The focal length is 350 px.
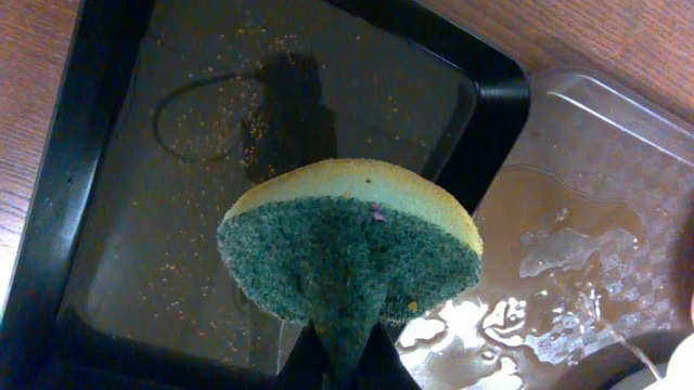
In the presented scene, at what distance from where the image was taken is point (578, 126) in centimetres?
21.8

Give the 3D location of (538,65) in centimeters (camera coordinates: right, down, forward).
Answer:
(11.1, -7.6, 20.4)

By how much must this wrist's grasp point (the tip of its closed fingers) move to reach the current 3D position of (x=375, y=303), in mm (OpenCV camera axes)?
(8, -7, -10)

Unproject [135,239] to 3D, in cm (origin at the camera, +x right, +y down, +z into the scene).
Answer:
(-12.1, 2.5, 19.8)

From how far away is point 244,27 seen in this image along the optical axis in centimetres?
17.3

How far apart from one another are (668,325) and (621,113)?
199 millimetres

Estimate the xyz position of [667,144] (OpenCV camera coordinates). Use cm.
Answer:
(21.2, -3.4, 23.2)

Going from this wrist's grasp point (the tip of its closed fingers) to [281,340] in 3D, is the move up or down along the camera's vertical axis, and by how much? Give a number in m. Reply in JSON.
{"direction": "down", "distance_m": 0.063}

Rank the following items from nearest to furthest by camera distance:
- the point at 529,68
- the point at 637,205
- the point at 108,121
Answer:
the point at 108,121
the point at 529,68
the point at 637,205

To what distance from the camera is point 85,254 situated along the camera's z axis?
0.644 feet

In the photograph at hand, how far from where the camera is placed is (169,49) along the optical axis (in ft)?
0.562

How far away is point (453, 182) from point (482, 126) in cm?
3.6

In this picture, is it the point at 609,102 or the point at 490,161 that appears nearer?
the point at 490,161

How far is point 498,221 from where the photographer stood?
0.763 ft

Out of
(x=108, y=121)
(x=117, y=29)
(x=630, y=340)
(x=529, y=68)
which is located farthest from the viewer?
(x=630, y=340)

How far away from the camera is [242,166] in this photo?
0.194 meters

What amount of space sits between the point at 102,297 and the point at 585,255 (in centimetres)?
32.0

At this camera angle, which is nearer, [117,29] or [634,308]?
[117,29]

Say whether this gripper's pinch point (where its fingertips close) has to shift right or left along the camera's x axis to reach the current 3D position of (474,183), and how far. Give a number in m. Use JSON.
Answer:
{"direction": "right", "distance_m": 0.069}

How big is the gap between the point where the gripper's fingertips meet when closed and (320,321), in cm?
1.3

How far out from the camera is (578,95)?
0.687 ft

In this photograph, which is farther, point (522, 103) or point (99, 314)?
point (99, 314)

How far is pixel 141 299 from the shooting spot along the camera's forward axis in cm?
21.0

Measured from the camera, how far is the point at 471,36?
15.3 centimetres

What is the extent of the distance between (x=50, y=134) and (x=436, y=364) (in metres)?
0.270

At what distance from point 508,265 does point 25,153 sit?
0.963 feet
